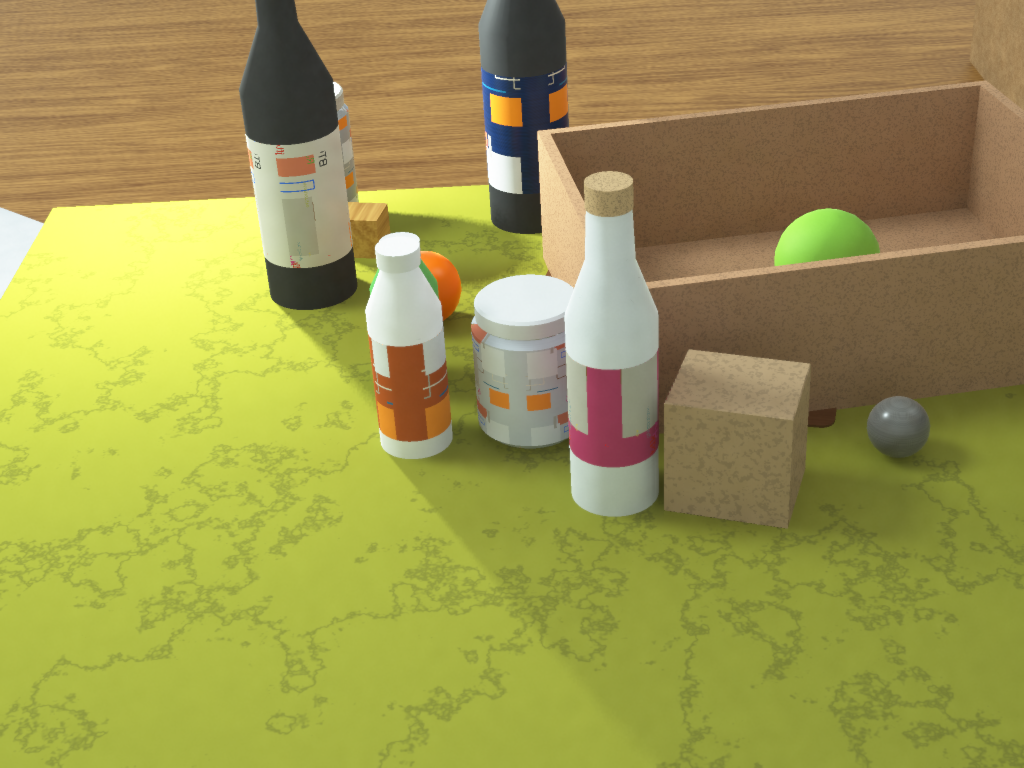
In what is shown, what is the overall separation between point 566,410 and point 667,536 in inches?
5.13

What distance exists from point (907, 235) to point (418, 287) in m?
0.52

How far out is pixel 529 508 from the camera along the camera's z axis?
3.417ft

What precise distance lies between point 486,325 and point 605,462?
132 mm

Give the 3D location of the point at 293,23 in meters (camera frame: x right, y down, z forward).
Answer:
(-0.171, -0.282, 1.201)

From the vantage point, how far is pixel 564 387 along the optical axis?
1.08 meters

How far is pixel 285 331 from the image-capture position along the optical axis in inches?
50.03

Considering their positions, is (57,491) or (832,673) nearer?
(832,673)

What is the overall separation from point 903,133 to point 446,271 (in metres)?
0.43

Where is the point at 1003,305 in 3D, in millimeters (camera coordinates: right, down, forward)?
(354, -56, 1103)

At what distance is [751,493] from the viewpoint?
1001 millimetres

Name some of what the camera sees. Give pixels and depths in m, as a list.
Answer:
- bottle [408, 354]: 1.055 m
- box [736, 437]: 0.982 m

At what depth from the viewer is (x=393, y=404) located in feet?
3.54

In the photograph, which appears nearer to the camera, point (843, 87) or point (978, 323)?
point (978, 323)

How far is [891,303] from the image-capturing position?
1086 millimetres

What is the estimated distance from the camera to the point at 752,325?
3.532 feet

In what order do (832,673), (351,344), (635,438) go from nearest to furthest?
1. (832,673)
2. (635,438)
3. (351,344)

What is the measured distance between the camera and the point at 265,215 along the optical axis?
1267 mm
